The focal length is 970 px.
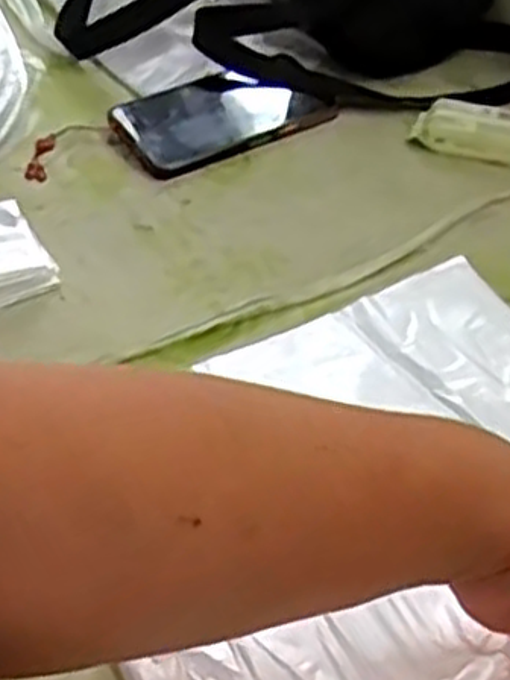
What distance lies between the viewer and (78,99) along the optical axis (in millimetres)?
766

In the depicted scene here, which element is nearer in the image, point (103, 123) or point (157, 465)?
point (157, 465)

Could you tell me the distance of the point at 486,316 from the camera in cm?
59.0

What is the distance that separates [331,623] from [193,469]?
19.5 cm

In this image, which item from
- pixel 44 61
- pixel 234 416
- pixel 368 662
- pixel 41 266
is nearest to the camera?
pixel 234 416

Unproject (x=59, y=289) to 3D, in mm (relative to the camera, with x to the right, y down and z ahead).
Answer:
(-122, -31, 617)

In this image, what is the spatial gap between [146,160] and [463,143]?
23.0 centimetres

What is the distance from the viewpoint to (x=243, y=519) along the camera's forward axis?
285 millimetres

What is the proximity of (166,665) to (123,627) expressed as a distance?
0.15m

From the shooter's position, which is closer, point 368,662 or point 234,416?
point 234,416

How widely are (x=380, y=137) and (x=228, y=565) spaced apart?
505 millimetres

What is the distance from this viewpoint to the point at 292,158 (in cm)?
71.7

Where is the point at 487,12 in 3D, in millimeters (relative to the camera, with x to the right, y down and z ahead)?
(188, -262, 806)

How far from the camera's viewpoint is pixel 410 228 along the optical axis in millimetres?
656

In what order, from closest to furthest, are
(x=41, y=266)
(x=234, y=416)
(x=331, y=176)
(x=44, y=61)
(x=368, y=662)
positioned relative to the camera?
(x=234, y=416)
(x=368, y=662)
(x=41, y=266)
(x=331, y=176)
(x=44, y=61)

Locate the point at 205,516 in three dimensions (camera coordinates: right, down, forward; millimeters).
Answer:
(-14, 51, 277)

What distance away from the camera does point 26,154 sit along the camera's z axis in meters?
0.72

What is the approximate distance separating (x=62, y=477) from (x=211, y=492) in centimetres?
4.6

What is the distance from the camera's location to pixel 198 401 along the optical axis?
284 millimetres

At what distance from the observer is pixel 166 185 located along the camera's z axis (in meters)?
0.69

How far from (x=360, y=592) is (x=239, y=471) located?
8.7 centimetres

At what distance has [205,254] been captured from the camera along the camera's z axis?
2.115 ft

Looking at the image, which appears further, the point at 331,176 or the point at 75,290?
the point at 331,176
